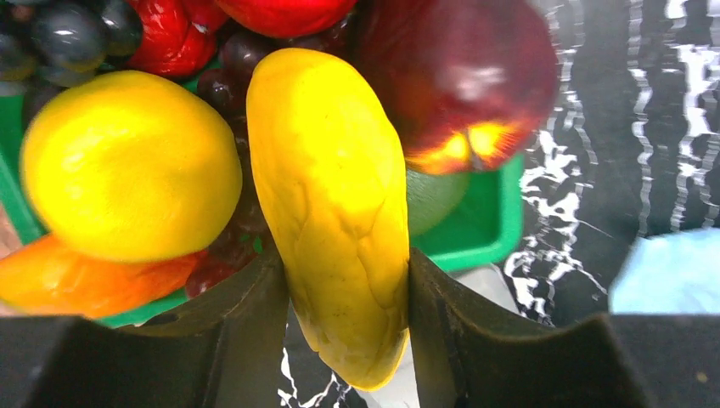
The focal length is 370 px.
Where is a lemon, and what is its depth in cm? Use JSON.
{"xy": [131, 172], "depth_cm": 12.3}
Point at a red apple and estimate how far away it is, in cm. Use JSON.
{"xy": [456, 59], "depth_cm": 11.0}
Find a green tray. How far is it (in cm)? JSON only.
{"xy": [473, 238], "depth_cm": 20.1}
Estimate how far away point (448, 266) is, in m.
0.196
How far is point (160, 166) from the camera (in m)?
0.128
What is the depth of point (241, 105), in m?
0.166
